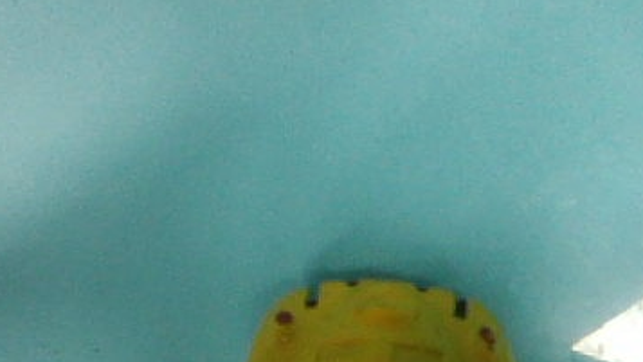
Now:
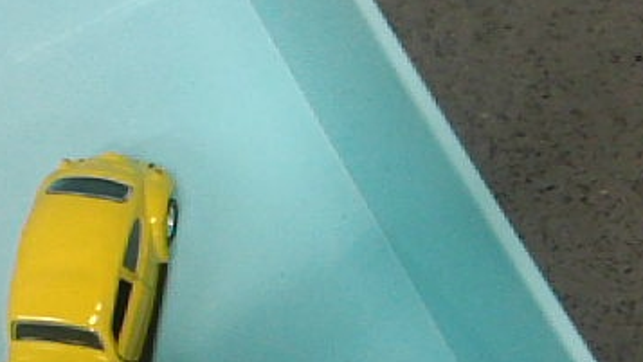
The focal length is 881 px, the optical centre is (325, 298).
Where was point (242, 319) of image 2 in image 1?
out of view
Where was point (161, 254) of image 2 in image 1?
out of view
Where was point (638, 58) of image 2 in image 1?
out of view
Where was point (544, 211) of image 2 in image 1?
out of view
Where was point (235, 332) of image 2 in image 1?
out of view
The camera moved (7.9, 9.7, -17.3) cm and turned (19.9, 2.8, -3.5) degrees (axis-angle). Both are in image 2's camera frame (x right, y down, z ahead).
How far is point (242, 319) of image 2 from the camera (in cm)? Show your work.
Same point in image 1: out of view, so can't triangulate
Estimated depth ≈ 30.6 cm
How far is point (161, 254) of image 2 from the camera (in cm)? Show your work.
Same point in image 1: out of view, so can't triangulate
Estimated depth ≈ 30.1 cm
